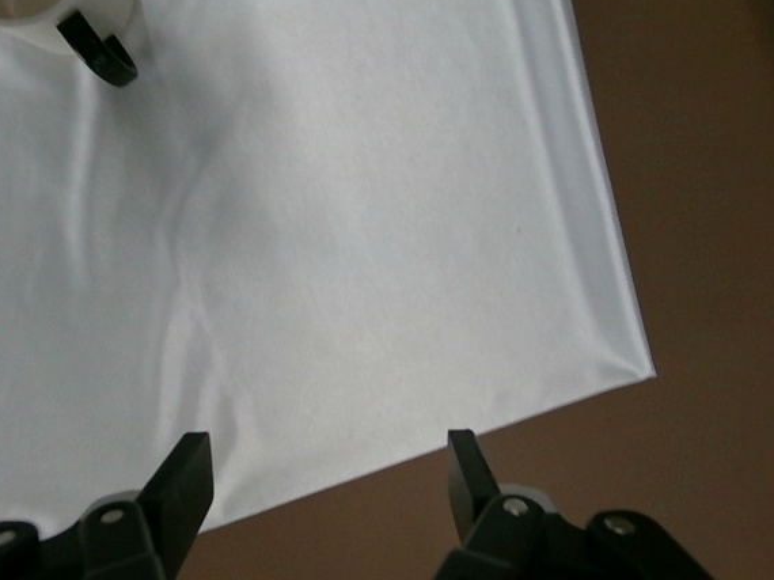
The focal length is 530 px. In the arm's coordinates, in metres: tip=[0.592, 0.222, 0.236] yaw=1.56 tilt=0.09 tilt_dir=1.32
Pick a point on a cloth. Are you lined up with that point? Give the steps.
Cloth: at (323, 246)
Going straight down, the gripper lands at: (318, 292)
Error right in the picture ~ 0.005 m
Error up in the picture ~ 0.035 m
Picture right, in the arm's axes = (cos(yaw), sin(yaw)) = (cos(1.56), sin(1.56)) = (0.011, 1.000)
Picture up, in the arm's axes = (-sin(yaw), cos(yaw)) = (-1.000, 0.011)
Move = error right * picture right + error up * picture up = 0.005 * (0.011, 1.000) + 0.035 * (-1.000, 0.011) = (-0.035, 0.005) m
Target = tip + move = (0.592, 0.222) + (-0.035, 0.005) = (0.557, 0.227) m
Length of the move = sqrt((-0.035)**2 + 0.005**2) = 0.035 m
Lined up (within 0.02 m)? 0.035 >= 0.02, so no
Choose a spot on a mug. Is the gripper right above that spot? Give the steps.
Mug: at (72, 10)
Going straight down, the gripper lands at: (318, 292)
Error right in the picture ~ -0.129 m
Error up in the picture ~ 0.177 m
Picture right, in the arm's axes = (cos(yaw), sin(yaw)) = (cos(1.56), sin(1.56)) = (0.011, 1.000)
Picture up, in the arm's axes = (-sin(yaw), cos(yaw)) = (-1.000, 0.011)
Move = error right * picture right + error up * picture up = -0.129 * (0.011, 1.000) + 0.177 * (-1.000, 0.011) = (-0.178, -0.127) m
Target = tip + move = (0.592, 0.222) + (-0.178, -0.127) = (0.414, 0.095) m
Length of the move = sqrt((-0.178)**2 + (-0.127)**2) = 0.219 m
Lined up (within 0.02 m)? 0.219 >= 0.02, so no
